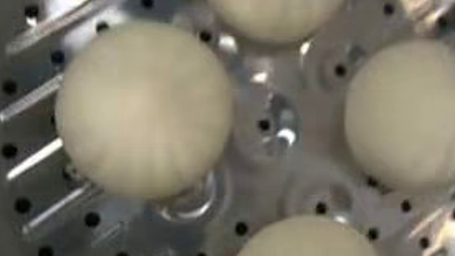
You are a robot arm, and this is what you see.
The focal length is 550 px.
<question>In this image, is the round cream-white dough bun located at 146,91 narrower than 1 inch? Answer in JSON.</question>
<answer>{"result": false}</answer>
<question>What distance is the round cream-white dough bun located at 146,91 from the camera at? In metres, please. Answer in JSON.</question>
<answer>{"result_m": 0.214}</answer>
